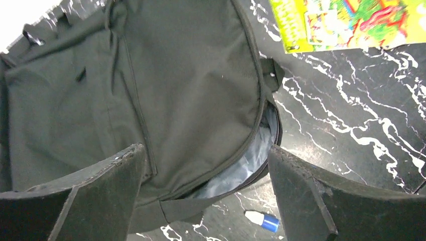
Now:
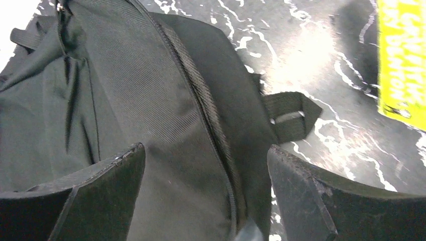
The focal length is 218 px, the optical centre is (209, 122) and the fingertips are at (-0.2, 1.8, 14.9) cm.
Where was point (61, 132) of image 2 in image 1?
[106, 80]
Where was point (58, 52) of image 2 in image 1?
[100, 27]
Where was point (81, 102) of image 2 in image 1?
[120, 62]
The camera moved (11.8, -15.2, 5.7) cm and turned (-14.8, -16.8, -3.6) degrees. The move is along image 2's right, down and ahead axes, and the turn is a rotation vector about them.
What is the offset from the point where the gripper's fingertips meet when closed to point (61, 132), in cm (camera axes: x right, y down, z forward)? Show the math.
Same point in image 1: (106, 80)
Lens distortion: small
With the camera's turn undone = (106, 80) rotated by (14.8, 16.8, 3.6) degrees = (176, 19)
Disparity in x = 176 − 61 = 115 px
Pixels from centre = 176 − 209 = -33 px
Depth = (focal length × move right − pixels from centre × move ahead) ÷ disparity = (218 × 11.8 − (-33) × 5.7) ÷ 115 = (2572.4 − (-188.1)) ÷ 115 = 2760.5 ÷ 115 = 24.0 cm
Right of the camera ≈ -16.5 cm
Down from the camera ≈ 1.1 cm
Offset = (right, down, depth) − fingertips = (-16.5, 1.1, 24.0) − (-0.2, 1.8, 14.9) = (-16.3, -0.7, 9.1) cm
Would closing now pinch that exact spot? no
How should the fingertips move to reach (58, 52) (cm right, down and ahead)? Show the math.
Same point in image 1: (100, 27)
Lens distortion: small
With the camera's turn undone = (100, 27) rotated by (14.8, 16.8, 3.6) degrees = (169, -42)
Disparity in x = 169 − 58 = 111 px
Pixels from centre = 169 − 209 = -40 px
Depth = (focal length × move right − pixels from centre × move ahead) ÷ disparity = (218 × 11.8 − (-40) × 5.7) ÷ 111 = (2572.4 − (-228)) ÷ 111 = 2800.4 ÷ 111 = 25.2 cm
Right of the camera ≈ -17.7 cm
Down from the camera ≈ -8.2 cm
Offset = (right, down, depth) − fingertips = (-17.7, -8.2, 25.2) − (-0.2, 1.8, 14.9) = (-17.5, -10.0, 10.3) cm
Would closing now pinch that exact spot? no
